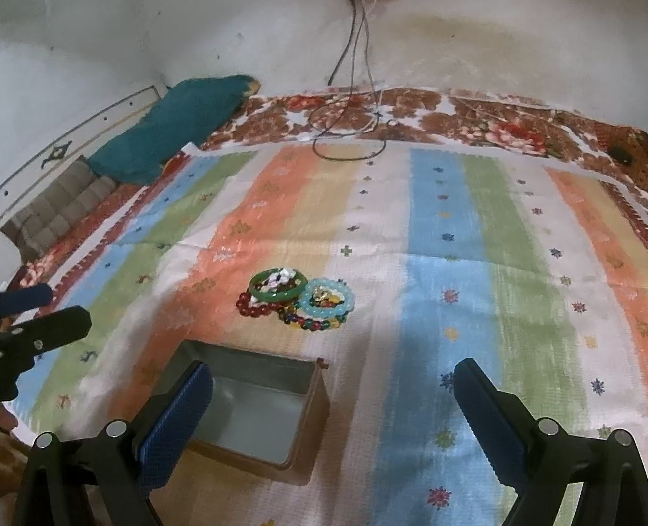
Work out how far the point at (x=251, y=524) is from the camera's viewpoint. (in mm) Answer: ~179 mm
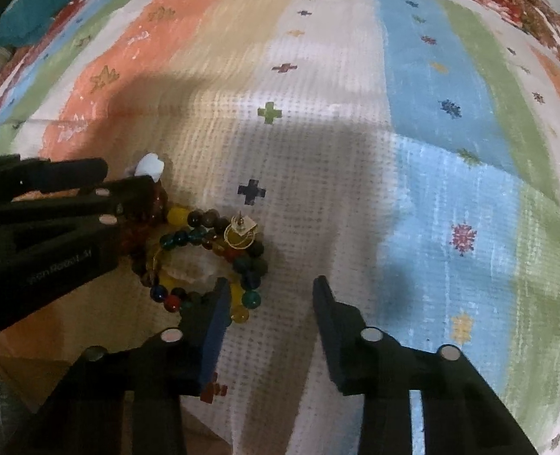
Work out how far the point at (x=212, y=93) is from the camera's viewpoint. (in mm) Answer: ~181 mm
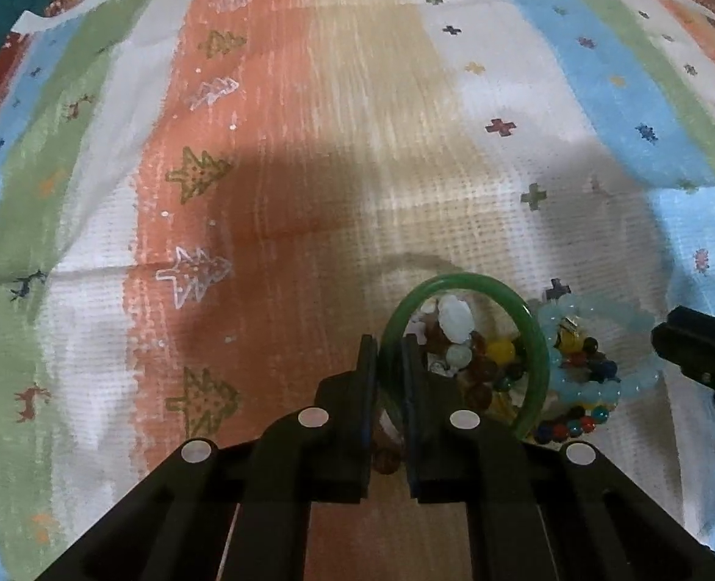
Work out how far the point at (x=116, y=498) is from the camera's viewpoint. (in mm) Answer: ~148 mm
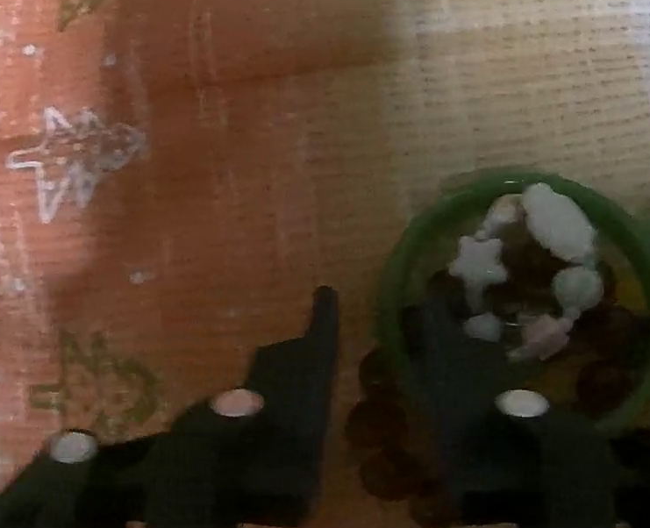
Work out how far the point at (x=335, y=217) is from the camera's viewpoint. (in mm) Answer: ~138 mm
